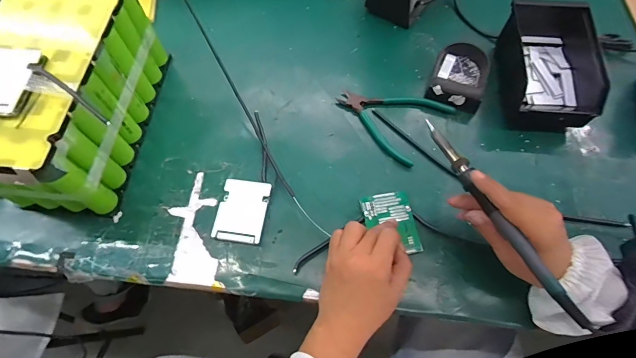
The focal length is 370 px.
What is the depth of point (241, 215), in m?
0.466
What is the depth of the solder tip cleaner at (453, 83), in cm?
53.2
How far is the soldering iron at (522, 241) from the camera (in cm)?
36.0
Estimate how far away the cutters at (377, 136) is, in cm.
52.8
